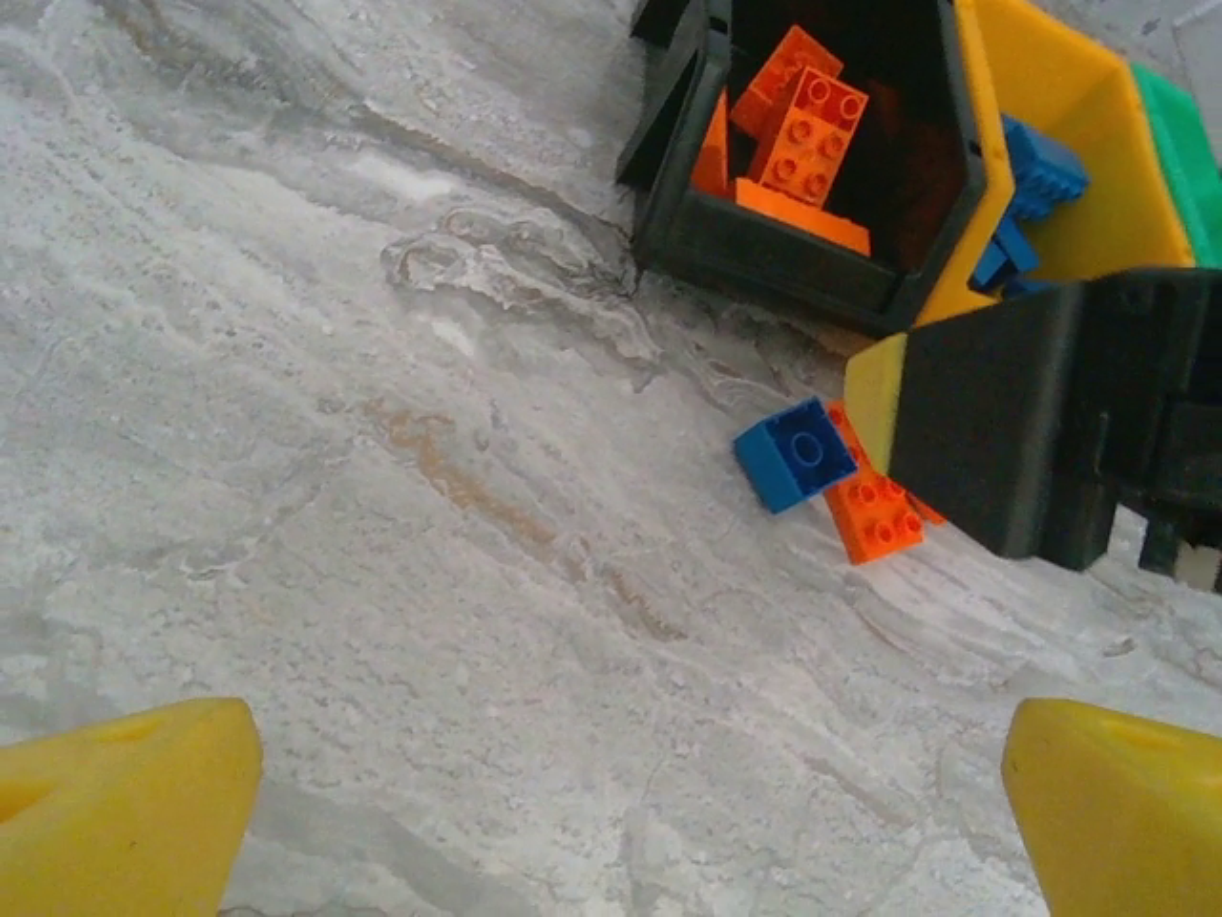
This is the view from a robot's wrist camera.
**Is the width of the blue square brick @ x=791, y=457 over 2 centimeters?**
Yes

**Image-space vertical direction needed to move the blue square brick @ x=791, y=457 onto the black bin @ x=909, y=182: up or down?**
Up

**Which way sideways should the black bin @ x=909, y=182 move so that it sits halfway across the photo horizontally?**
Left

